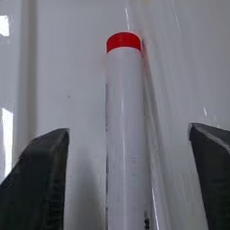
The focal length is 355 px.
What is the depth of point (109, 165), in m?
0.111
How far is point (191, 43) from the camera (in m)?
0.143
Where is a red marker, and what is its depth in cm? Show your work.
Pixel: (127, 120)
Opposite edges: (107, 174), (147, 174)
Apparent size = 147 - 107 = 40 px
Physical size ~ 1.2 cm
Depth = focal length * physical size / apparent size = 355 * 1.2 / 40 = 10.7 cm
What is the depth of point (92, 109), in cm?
13.2
